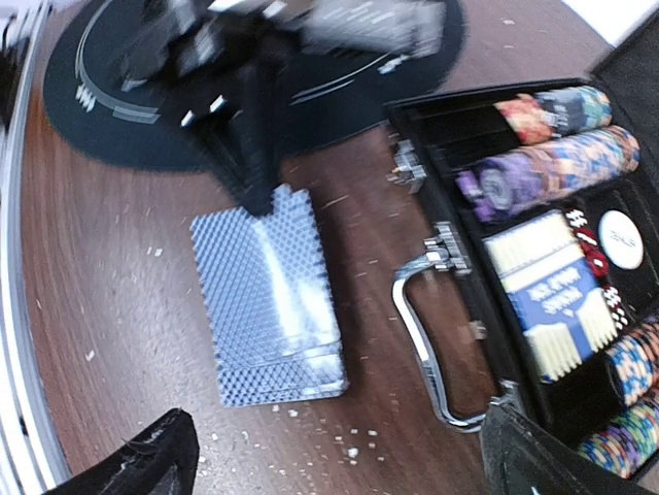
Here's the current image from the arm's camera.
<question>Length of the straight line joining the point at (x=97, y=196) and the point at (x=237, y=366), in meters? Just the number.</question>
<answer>0.172</answer>
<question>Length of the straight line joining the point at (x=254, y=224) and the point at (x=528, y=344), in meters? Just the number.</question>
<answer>0.163</answer>
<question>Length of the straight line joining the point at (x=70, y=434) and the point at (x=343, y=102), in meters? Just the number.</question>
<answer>0.306</answer>
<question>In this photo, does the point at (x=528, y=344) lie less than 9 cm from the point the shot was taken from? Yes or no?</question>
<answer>no</answer>
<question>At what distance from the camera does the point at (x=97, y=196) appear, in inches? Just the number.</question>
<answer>8.7</answer>
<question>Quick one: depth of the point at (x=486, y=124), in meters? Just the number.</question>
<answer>0.235</answer>
